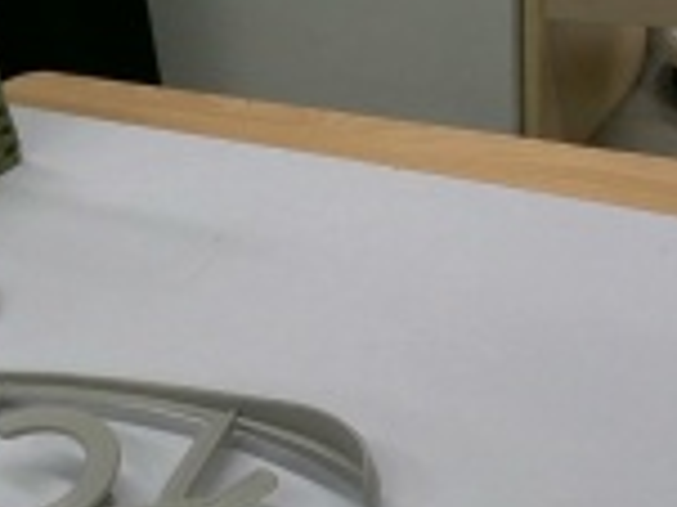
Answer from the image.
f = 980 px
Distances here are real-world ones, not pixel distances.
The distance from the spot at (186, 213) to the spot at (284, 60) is 129.3 cm.
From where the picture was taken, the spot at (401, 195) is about 49.9 cm away.
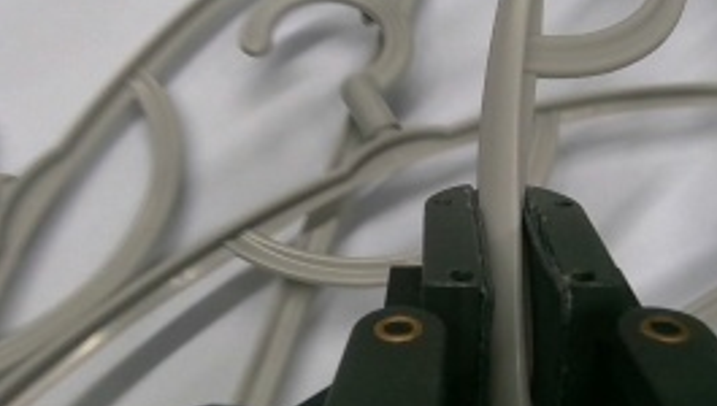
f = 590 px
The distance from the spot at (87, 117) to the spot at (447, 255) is 18.1 cm.
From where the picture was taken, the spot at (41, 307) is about 20.3 cm away.
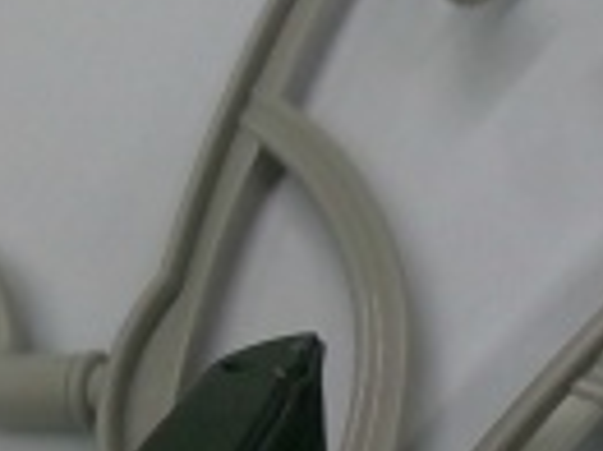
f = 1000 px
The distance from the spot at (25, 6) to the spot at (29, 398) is 9.8 cm.
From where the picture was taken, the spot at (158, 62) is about 22.4 cm away.
